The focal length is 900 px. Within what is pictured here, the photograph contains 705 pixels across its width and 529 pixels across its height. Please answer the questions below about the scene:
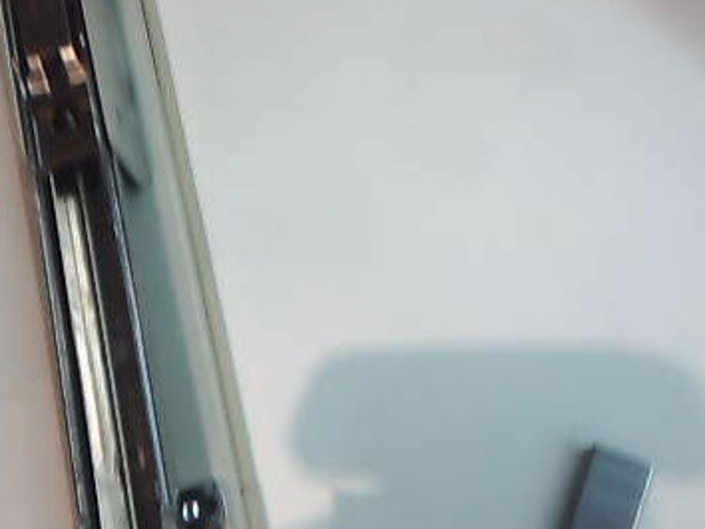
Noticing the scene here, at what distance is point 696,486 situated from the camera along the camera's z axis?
0.598ft

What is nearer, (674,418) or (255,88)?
(674,418)

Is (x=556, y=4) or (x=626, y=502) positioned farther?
(x=556, y=4)

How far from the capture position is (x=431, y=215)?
7.90 inches

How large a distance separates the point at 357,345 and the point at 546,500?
50 millimetres

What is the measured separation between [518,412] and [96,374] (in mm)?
87

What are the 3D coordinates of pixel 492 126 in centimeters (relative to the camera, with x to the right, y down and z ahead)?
(3.1, -3.0, 20.5)

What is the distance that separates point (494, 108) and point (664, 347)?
6.3 centimetres

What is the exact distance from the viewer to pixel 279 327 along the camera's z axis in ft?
0.642

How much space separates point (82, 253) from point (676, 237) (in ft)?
0.404

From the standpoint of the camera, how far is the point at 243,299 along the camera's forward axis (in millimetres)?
198

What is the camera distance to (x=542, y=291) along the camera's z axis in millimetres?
195

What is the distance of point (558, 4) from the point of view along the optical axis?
0.697ft

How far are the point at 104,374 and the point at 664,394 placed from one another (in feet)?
0.372

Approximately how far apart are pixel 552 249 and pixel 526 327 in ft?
0.059

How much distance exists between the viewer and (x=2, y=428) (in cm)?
19.3

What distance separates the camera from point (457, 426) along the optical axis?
18.8 cm

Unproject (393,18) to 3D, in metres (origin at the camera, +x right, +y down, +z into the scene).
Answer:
(0.009, -0.056, 0.214)

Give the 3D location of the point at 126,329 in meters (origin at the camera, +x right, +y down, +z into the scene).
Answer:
(-0.044, 0.013, 0.175)

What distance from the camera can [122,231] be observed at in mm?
180

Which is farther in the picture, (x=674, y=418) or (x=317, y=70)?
(x=317, y=70)
